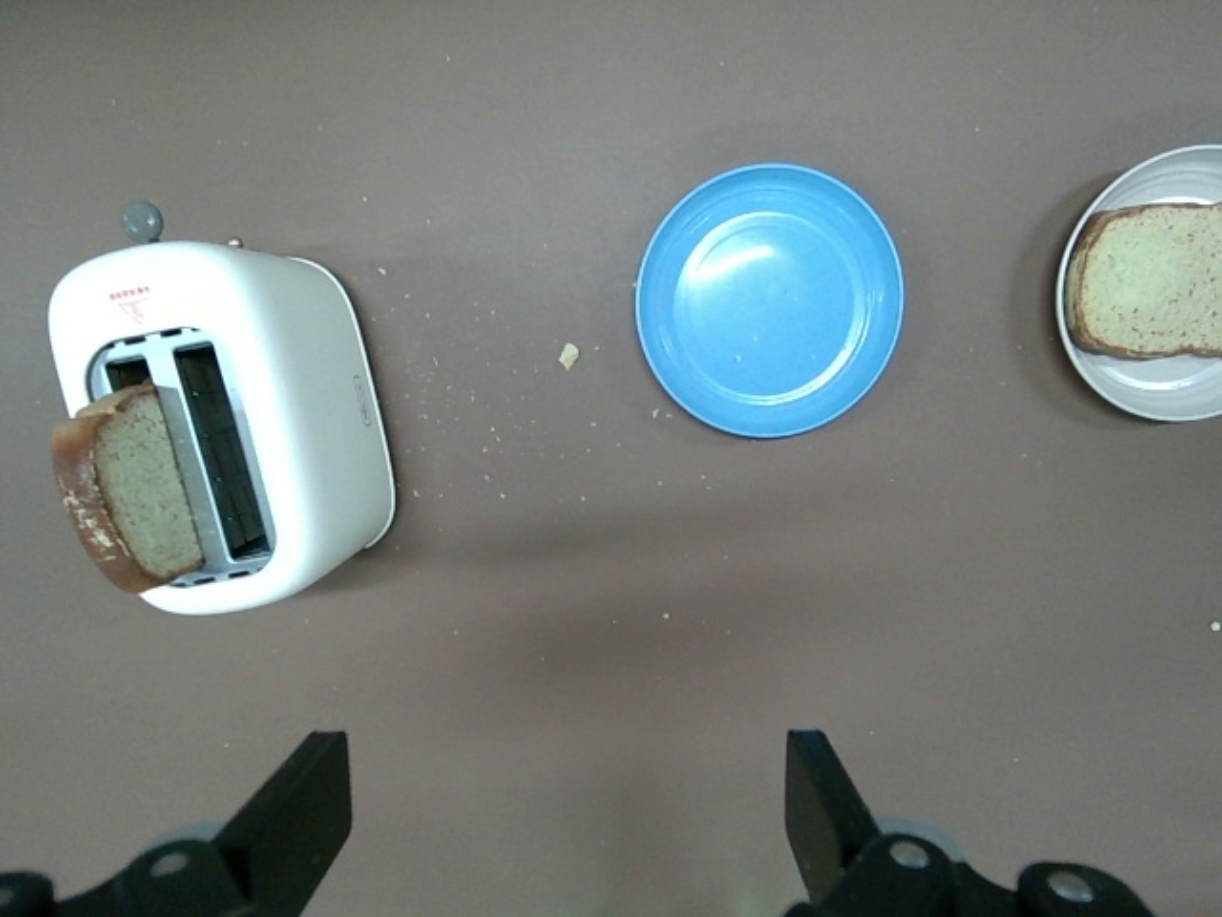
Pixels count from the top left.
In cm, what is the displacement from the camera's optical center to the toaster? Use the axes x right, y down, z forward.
(-21.5, -7.5, 42.2)
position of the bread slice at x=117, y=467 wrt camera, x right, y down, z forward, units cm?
(-26.0, 0.0, 38.2)
